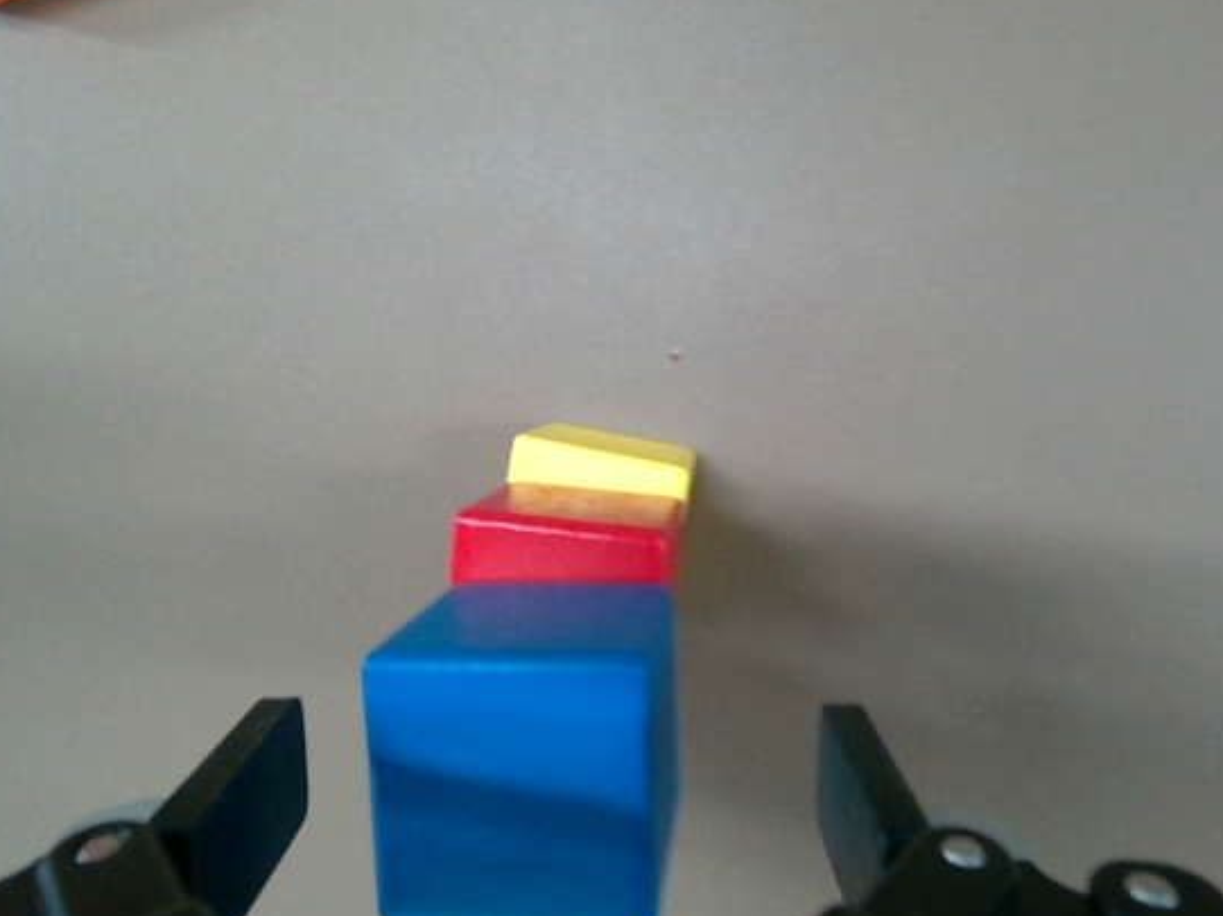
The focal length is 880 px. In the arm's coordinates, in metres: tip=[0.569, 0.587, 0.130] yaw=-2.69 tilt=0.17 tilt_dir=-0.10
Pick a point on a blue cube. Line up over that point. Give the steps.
Blue cube: pixel (521, 785)
Going straight down, the gripper lands at: (572, 726)
Gap right in the picture ≈ -0.001 m
Gap up in the picture ≈ 0.002 m
Picture right, in the arm's axes = (cos(yaw), sin(yaw)) = (cos(-2.69), sin(-2.69)) = (-0.900, -0.436)
Picture up, in the arm's axes = (-sin(yaw), cos(yaw)) = (0.436, -0.900)
Move = gap right * picture right + gap up * picture up = -0.001 * (-0.900, -0.436) + 0.002 * (0.436, -0.900) = (0.002, -0.001) m
Target = tip + move = (0.569, 0.587) + (0.002, -0.001) = (0.571, 0.586) m
Distance to move = sqrt(0.002^2 + (-0.001)^2) = 0.002 m
Already lined up (within 0.02 m)? 0.002 < 0.02, so yes
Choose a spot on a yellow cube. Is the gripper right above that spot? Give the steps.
Yellow cube: pixel (600, 460)
Going straight down, the gripper lands at: (572, 726)
Gap right in the picture ≈ -0.008 m, ignoring height (the point only appears right of the landing spot because of the viewpoint)
Gap up in the picture ≈ 0.044 m
Picture right, in the arm's axes = (cos(yaw), sin(yaw)) = (cos(-2.69), sin(-2.69)) = (-0.900, -0.436)
Picture up, in the arm's axes = (-sin(yaw), cos(yaw)) = (0.436, -0.900)
Move = gap right * picture right + gap up * picture up = -0.008 * (-0.900, -0.436) + 0.044 * (0.436, -0.900) = (0.026, -0.036) m
Target = tip + move = (0.569, 0.587) + (0.026, -0.036) = (0.595, 0.551) m
Distance to move = sqrt(0.026^2 + (-0.036)^2) = 0.044 m
Lined up (within 0.02 m)? 0.044 >= 0.02, so no
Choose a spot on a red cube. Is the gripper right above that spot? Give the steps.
Red cube: pixel (561, 539)
Going straight down, the gripper lands at: (572, 726)
Gap right in the picture ≈ -0.007 m
Gap up in the picture ≈ 0.031 m
Picture right, in the arm's axes = (cos(yaw), sin(yaw)) = (cos(-2.69), sin(-2.69)) = (-0.900, -0.436)
Picture up, in the arm's axes = (-sin(yaw), cos(yaw)) = (0.436, -0.900)
Move = gap right * picture right + gap up * picture up = -0.007 * (-0.900, -0.436) + 0.031 * (0.436, -0.900) = (0.020, -0.025) m
Target = tip + move = (0.569, 0.587) + (0.020, -0.025) = (0.589, 0.562) m
Distance to move = sqrt(0.020^2 + (-0.025)^2) = 0.032 m
Lined up (within 0.02 m)? 0.032 >= 0.02, so no
